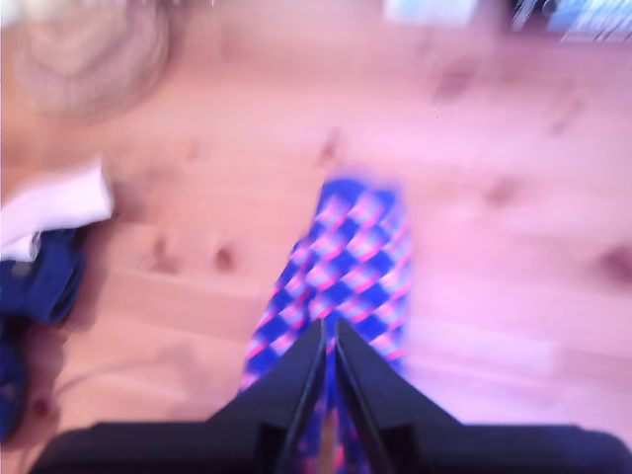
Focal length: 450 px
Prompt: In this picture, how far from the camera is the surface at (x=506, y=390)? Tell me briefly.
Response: The z-distance from the camera to the surface at (x=506, y=390) is 31.8 cm.

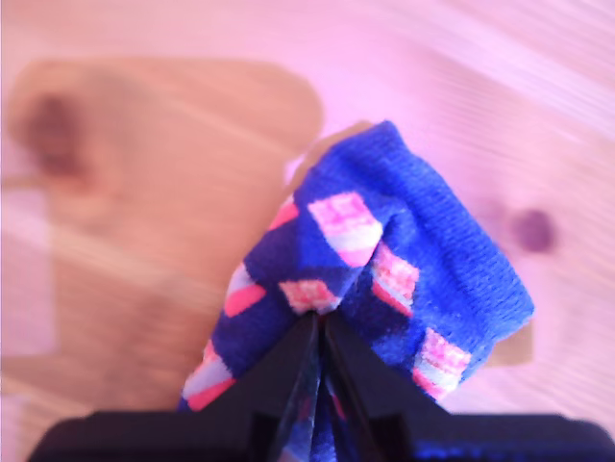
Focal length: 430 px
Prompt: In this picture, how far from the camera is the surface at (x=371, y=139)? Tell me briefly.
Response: The z-distance from the camera to the surface at (x=371, y=139) is 12.0 cm.

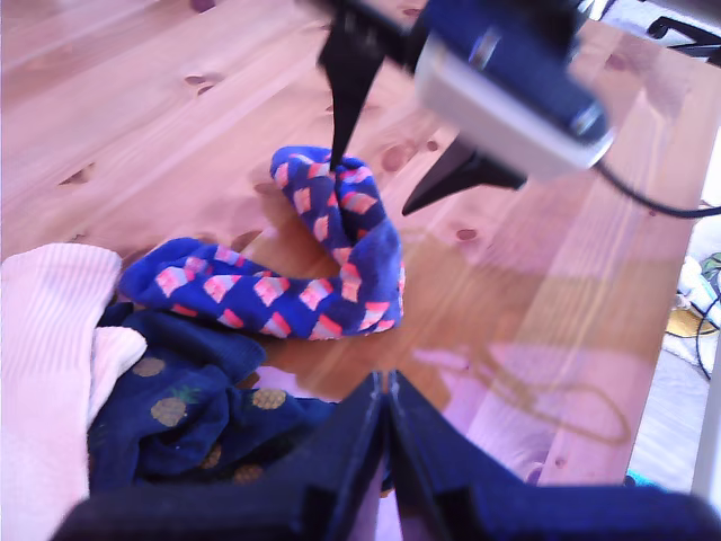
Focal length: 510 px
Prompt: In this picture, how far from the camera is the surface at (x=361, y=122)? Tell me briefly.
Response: The z-distance from the camera to the surface at (x=361, y=122) is 45.0 cm.

